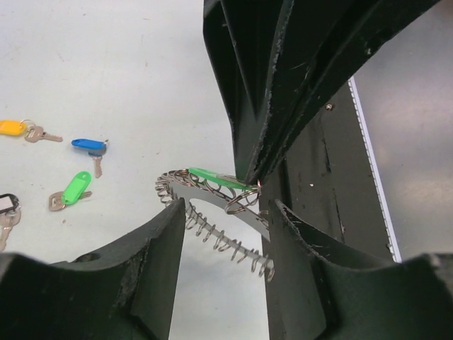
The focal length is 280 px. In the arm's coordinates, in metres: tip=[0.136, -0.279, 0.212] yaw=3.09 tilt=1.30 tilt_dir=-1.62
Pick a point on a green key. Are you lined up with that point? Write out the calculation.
Green key: at (81, 180)
Going straight down, the gripper lands at: (225, 255)
Error right in the image ~ -0.191 m
Error up in the image ~ 0.092 m
Image right, in the arm's axes = (cos(yaw), sin(yaw)) = (cos(3.09), sin(3.09)) = (-0.999, 0.052)
Image up, in the arm's axes = (-sin(yaw), cos(yaw)) = (-0.052, -0.999)
Move = error right * image right + error up * image up = -0.191 * (-0.999, 0.052) + 0.092 * (-0.052, -0.999) = (0.186, -0.102) m
Target = tip + move = (0.136, -0.279) + (0.186, -0.102) = (0.322, -0.381) m
Distance to move = sqrt(0.186**2 + (-0.102)**2) = 0.212 m
Lined up (within 0.02 m)? 0.212 >= 0.02, so no
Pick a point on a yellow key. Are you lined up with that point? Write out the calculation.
Yellow key: at (13, 127)
Going straight down, the gripper lands at: (225, 255)
Error right in the image ~ -0.302 m
Error up in the image ~ 0.171 m
Image right, in the arm's axes = (cos(yaw), sin(yaw)) = (cos(3.09), sin(3.09)) = (-0.999, 0.052)
Image up, in the arm's axes = (-sin(yaw), cos(yaw)) = (-0.052, -0.999)
Move = error right * image right + error up * image up = -0.302 * (-0.999, 0.052) + 0.171 * (-0.052, -0.999) = (0.293, -0.187) m
Target = tip + move = (0.136, -0.279) + (0.293, -0.187) = (0.429, -0.466) m
Distance to move = sqrt(0.293**2 + (-0.187)**2) = 0.348 m
Lined up (within 0.02 m)? 0.348 >= 0.02, so no
